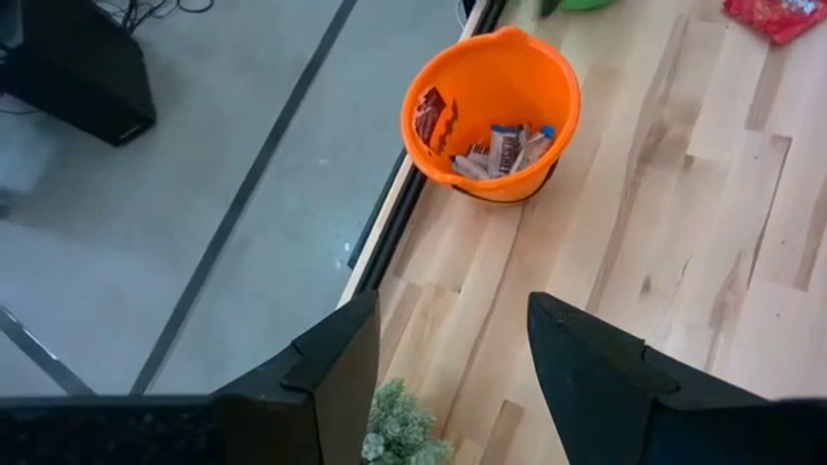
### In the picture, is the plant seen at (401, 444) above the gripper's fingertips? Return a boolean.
False.

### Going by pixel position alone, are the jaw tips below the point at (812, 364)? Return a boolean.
False.

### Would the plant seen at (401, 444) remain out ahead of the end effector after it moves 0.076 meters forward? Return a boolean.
True

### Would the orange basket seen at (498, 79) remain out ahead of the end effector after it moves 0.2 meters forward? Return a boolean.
True

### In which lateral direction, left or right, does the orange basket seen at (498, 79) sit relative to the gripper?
Right.

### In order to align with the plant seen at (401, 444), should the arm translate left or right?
Left.

